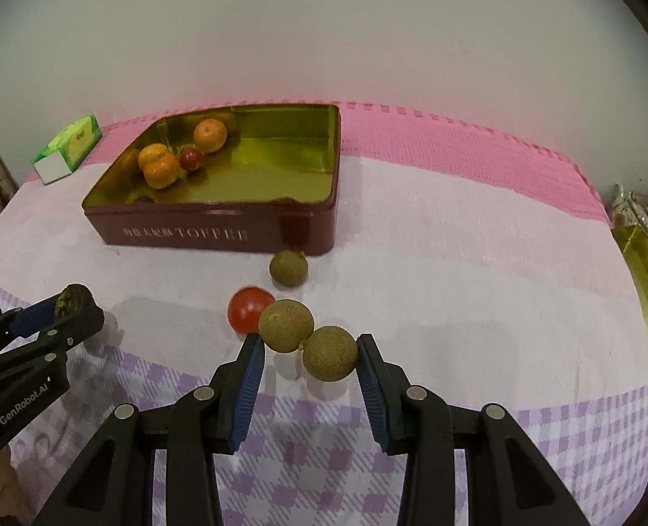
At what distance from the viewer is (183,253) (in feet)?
0.68

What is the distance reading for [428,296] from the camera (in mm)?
188

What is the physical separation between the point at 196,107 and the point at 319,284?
41.1 centimetres

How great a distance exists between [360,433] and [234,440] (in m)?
0.10

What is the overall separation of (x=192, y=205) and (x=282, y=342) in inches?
4.68

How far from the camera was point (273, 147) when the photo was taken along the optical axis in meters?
0.30

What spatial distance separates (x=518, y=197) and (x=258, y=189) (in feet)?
0.98

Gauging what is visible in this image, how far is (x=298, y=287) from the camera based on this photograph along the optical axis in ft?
0.63

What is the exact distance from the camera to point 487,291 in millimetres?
191

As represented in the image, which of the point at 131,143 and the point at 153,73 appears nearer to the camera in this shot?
the point at 131,143

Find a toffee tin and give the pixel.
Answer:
[221,231]

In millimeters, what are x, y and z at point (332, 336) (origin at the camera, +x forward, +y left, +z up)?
(109, -3, -30)

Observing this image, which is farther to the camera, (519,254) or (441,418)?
(519,254)

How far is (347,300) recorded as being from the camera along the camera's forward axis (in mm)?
186

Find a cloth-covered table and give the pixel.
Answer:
(467,245)

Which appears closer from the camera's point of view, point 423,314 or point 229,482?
point 229,482

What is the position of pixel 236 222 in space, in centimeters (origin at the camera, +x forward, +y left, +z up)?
(18.3, 6.0, 2.8)

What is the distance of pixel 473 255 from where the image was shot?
21.2 cm

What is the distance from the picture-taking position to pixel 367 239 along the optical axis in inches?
8.59
